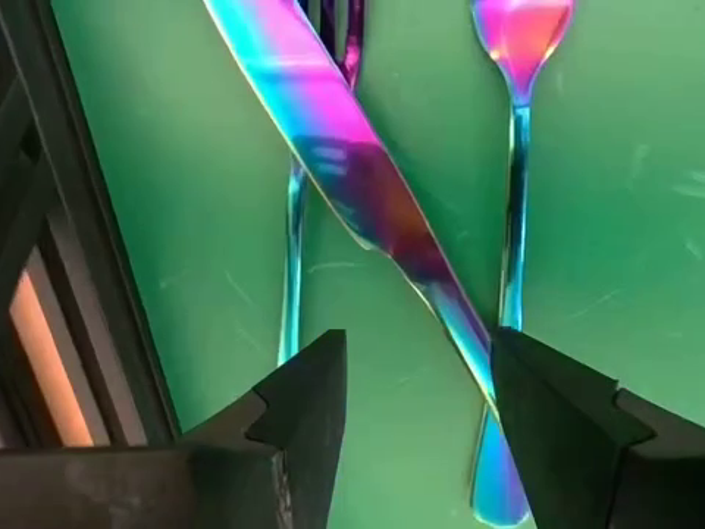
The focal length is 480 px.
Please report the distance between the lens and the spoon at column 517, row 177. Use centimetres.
roughly 11.1 centimetres
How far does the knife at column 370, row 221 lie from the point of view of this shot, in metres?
roughly 0.119 metres
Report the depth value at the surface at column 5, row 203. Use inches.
roughly 4.6 inches
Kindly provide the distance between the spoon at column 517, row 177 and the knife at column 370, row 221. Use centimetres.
roughly 3.7 centimetres
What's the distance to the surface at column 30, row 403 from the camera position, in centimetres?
roughly 14.9 centimetres
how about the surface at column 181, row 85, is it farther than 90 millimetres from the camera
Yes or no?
yes
